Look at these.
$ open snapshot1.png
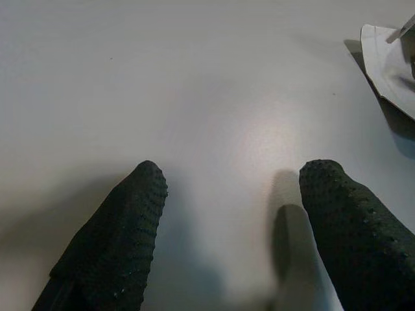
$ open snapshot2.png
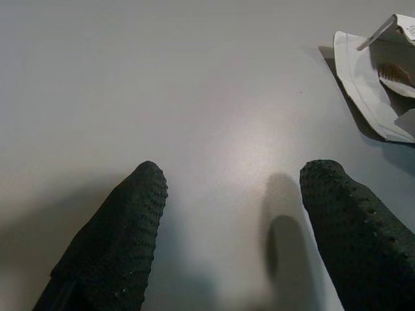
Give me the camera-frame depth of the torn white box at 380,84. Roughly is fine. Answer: 7 inches
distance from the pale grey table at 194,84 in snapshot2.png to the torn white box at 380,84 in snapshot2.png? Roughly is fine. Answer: 5 inches
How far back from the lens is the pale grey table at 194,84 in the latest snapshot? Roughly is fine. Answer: 6 inches
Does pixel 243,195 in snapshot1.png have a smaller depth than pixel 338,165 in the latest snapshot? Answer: No
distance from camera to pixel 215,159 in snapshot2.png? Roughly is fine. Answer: 5 inches
